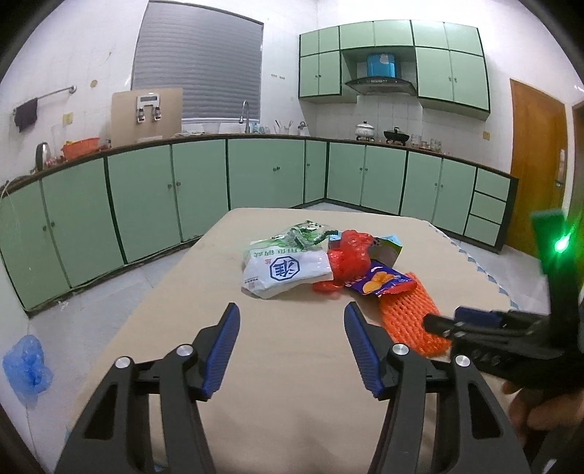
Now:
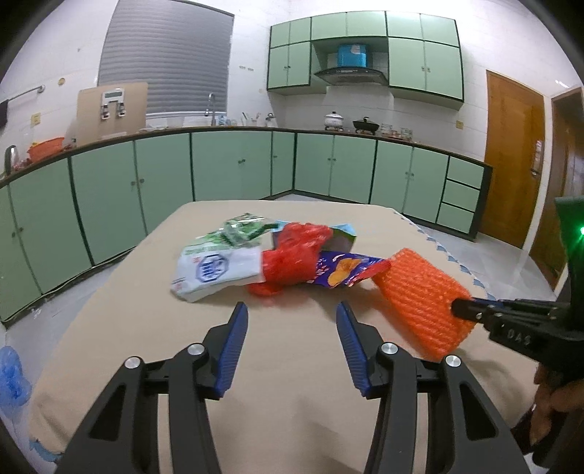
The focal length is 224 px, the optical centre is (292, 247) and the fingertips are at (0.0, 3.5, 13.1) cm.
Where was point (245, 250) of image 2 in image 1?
[311, 253]
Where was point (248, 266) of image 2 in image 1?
[317, 267]
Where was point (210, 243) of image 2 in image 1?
[276, 247]
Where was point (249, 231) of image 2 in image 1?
[314, 237]
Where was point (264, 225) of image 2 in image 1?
[326, 232]
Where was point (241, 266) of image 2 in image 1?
[311, 267]
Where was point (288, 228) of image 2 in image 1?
[345, 236]
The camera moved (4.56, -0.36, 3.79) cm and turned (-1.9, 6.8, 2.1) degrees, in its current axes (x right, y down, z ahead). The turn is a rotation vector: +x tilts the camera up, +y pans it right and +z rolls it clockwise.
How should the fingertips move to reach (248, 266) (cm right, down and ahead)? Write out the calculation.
In image 1: (317, 267)
Lens distortion: small
Corrected for the turn = (317, 267) rotated by (1.9, -6.8, -2.1) degrees = (291, 259)
Disparity in x = 291 − 248 = 43 px
Pixels from centre = 291 − 292 = -1 px
Depth = (focal length × move right − pixels from centre × move ahead) ÷ disparity = (224 × 4.56 − (-1) × 3.79) ÷ 43 = (1021.44 − (-3.79)) ÷ 43 = 1025.23 ÷ 43 = 23.8 cm
Right of the camera = (x − centre x) × depth ÷ focal length = (248 − 292) × 23.8 ÷ 224 = -4.7 cm
Down from the camera = (y − centre y) × depth ÷ focal length = (266 − 247) × 23.8 ÷ 224 = 2.0 cm
Offset = (right, down, depth) − fingertips = (-4.7, 2.0, 23.8) − (0.0, 3.5, 13.1) = (-4.7, -1.5, 10.7) cm
Between the fingers? no
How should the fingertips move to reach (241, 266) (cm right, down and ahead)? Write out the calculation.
In image 1: (311, 267)
Lens distortion: small
Corrected for the turn = (311, 267) rotated by (1.9, -6.8, -2.1) degrees = (285, 259)
Disparity in x = 285 − 241 = 44 px
Pixels from centre = 285 − 292 = -7 px
Depth = (focal length × move right − pixels from centre × move ahead) ÷ disparity = (224 × 4.56 − (-7) × 3.79) ÷ 44 = (1021.44 − (-26.53)) ÷ 44 = 1047.97 ÷ 44 = 23.8 cm
Right of the camera ≈ -5.6 cm
Down from the camera ≈ 2.0 cm
Offset = (right, down, depth) − fingertips = (-5.6, 2.0, 23.8) − (0.0, 3.5, 13.1) = (-5.6, -1.5, 10.7) cm
Between the fingers? no
